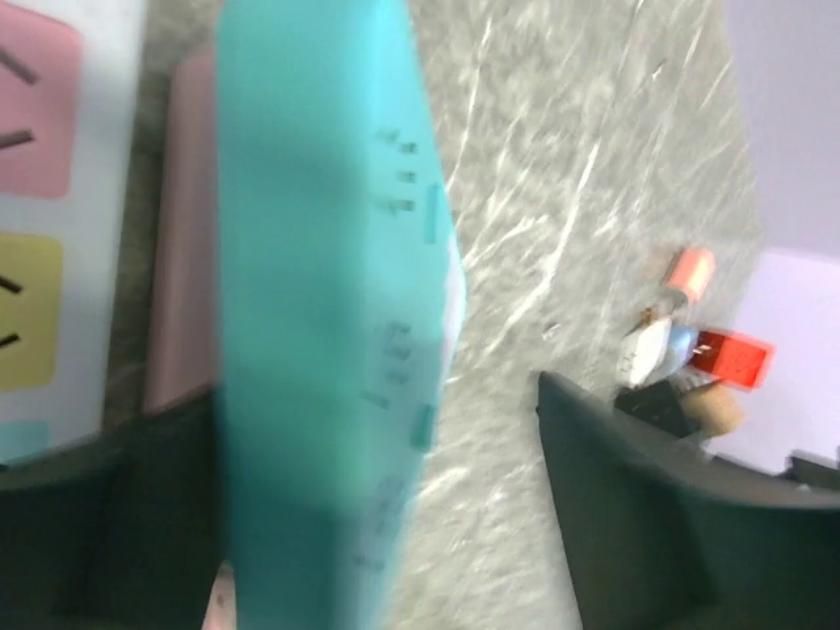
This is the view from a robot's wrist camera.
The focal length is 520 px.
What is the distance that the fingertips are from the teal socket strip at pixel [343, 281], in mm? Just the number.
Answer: 61
